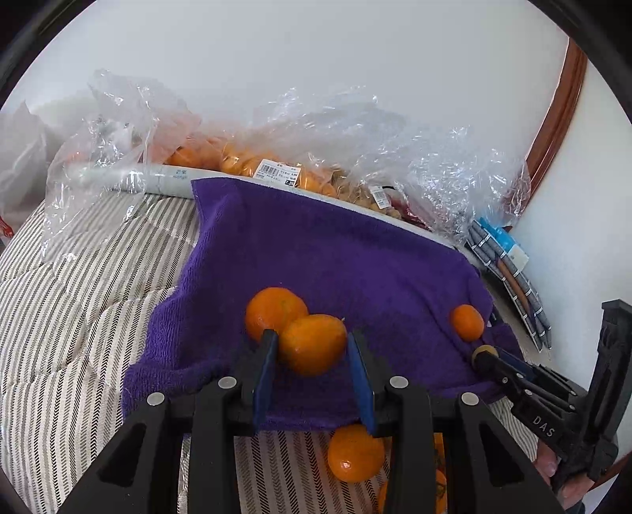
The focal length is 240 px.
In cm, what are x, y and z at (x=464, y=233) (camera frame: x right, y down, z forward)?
(24.6, -6.6, 33.4)

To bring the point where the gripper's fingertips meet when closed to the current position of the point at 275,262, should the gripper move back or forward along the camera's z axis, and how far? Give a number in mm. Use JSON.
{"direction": "forward", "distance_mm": 77}

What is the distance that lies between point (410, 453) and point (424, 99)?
1.614ft

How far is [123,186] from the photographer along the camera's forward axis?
195 mm

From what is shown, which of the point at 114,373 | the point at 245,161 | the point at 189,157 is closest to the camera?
the point at 114,373

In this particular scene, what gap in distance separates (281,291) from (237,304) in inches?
1.34

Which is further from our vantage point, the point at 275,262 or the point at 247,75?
the point at 247,75

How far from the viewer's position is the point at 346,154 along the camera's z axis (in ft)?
1.139

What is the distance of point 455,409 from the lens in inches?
2.42

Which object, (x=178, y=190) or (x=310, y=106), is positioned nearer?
(x=178, y=190)

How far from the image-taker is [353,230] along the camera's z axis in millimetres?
270

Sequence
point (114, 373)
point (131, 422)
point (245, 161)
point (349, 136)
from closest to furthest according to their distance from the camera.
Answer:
point (131, 422), point (114, 373), point (245, 161), point (349, 136)

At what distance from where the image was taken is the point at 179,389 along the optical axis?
0.255ft

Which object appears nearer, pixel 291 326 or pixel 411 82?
pixel 291 326

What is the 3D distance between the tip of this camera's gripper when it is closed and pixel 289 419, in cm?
4.7

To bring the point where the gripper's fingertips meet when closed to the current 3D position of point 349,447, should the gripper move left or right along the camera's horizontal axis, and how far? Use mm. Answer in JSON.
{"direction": "right", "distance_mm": 19}

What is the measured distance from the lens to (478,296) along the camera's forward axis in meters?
0.266

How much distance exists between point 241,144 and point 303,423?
346 mm

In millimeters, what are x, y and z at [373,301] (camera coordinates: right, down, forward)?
(56, 26, 218)

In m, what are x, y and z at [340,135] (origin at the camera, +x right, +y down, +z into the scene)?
(0.044, -0.217, 0.336)

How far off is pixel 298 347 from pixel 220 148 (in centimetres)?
31.4

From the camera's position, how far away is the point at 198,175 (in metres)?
0.224

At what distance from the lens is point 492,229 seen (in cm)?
42.6

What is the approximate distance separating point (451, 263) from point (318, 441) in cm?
29.3

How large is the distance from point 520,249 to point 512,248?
1.11 inches

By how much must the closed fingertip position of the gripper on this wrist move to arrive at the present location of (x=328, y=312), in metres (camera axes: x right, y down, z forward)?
(0.012, -0.004, 0.060)

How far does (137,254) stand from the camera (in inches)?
6.52
